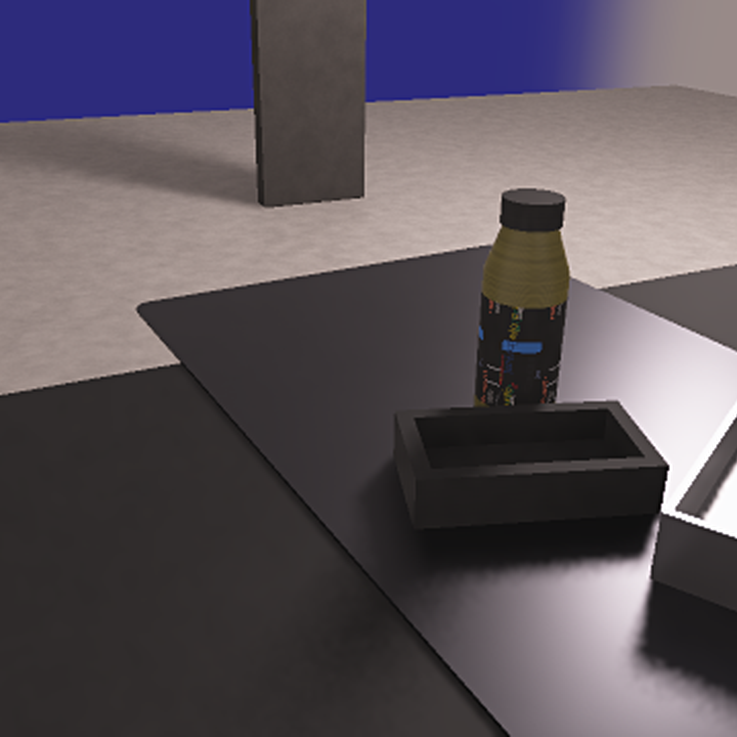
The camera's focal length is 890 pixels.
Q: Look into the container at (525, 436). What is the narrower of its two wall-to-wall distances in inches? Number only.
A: 1.8
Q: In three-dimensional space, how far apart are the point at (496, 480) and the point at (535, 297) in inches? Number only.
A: 3.7
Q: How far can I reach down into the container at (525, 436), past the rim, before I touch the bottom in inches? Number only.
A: 0.7
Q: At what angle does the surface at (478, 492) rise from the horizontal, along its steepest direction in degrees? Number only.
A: 90
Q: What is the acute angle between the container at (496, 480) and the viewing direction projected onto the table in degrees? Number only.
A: 83
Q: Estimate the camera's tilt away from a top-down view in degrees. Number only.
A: 65
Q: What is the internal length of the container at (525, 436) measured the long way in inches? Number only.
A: 3.7
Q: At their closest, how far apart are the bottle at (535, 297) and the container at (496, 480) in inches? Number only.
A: 0.4
